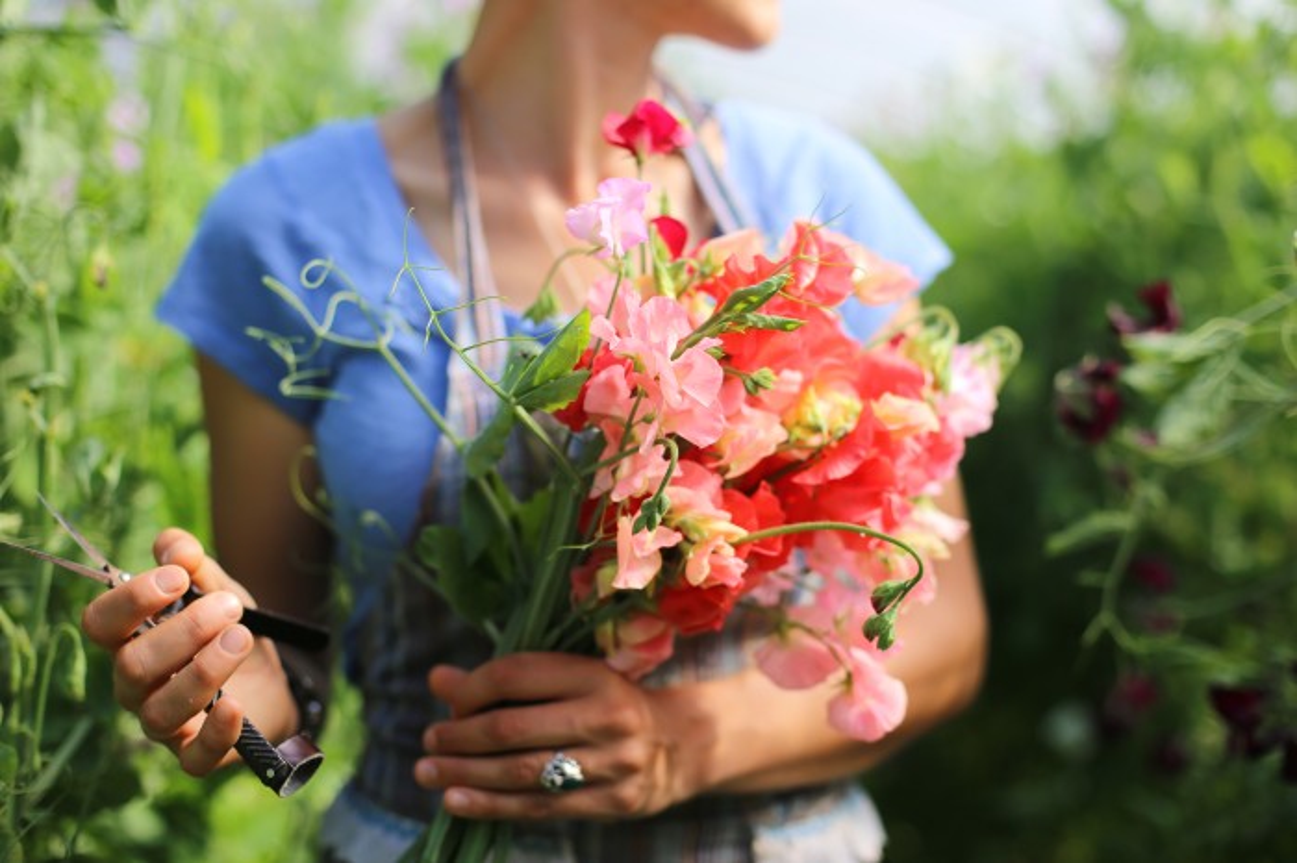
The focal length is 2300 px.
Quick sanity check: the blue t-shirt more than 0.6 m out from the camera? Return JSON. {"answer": true}
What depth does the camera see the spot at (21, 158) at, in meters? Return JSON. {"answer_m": 1.30}
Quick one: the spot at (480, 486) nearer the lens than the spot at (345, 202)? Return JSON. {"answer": true}
